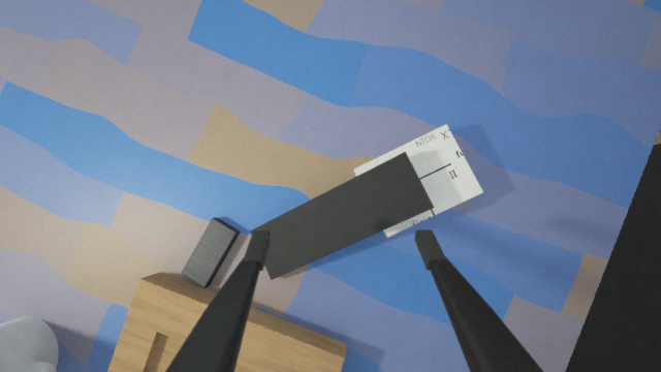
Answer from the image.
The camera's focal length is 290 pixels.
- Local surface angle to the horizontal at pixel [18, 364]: 90°
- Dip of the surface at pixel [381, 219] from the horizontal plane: 12°
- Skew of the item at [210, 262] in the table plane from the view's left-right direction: 60°
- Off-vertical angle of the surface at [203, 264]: 90°
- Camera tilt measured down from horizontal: 83°
